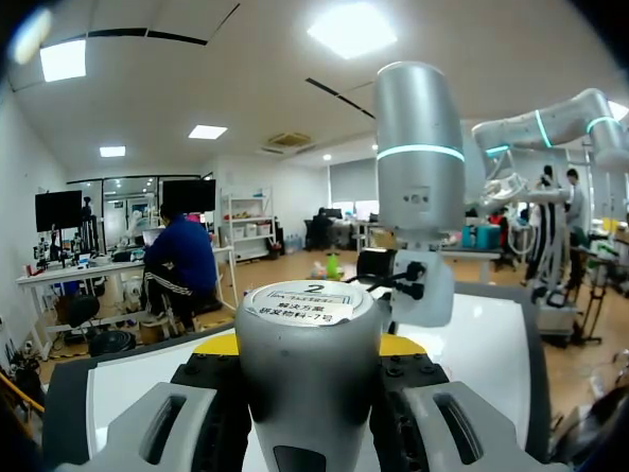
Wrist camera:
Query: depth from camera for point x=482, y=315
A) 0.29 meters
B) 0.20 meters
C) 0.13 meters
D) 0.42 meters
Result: D
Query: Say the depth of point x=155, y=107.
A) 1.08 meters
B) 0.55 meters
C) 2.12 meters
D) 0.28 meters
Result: C
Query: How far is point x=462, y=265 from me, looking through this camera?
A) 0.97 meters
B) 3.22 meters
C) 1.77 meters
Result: B
